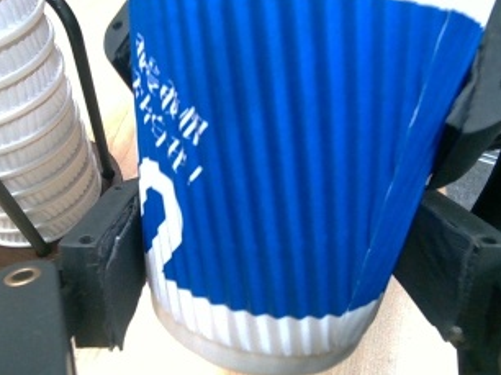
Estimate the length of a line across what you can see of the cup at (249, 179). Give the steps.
Real size ~ 5.2 cm
Edges: (139, 179), (428, 179)
Size in the image = 428 - 139 = 289 px
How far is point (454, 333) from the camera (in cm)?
7.1
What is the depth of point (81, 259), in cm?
6.4
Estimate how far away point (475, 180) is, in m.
1.076
